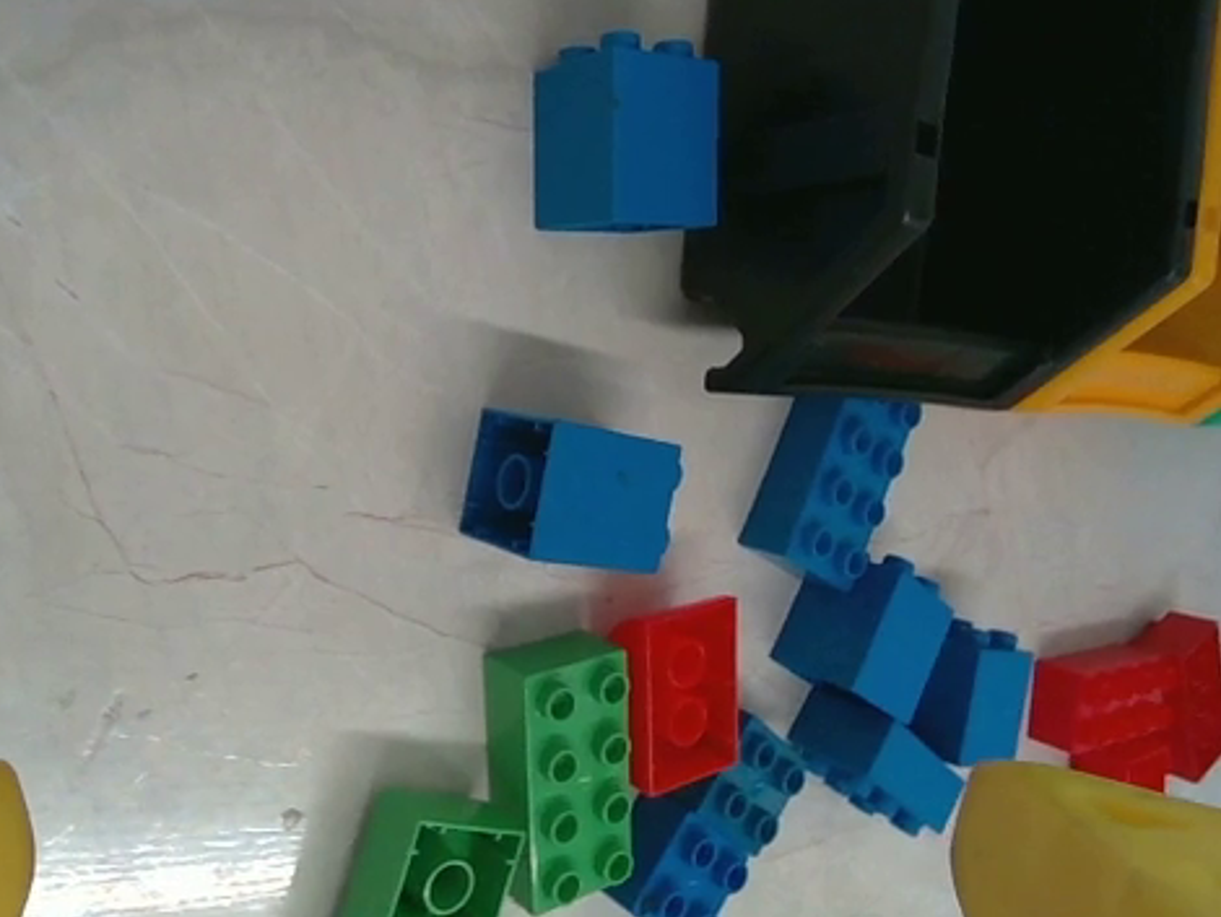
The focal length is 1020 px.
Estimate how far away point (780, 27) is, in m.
0.249
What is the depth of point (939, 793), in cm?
31.7
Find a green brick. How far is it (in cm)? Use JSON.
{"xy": [432, 871], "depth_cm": 23.2}
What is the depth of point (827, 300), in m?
0.231
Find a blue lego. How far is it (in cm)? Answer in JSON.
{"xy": [622, 115], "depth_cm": 22.7}
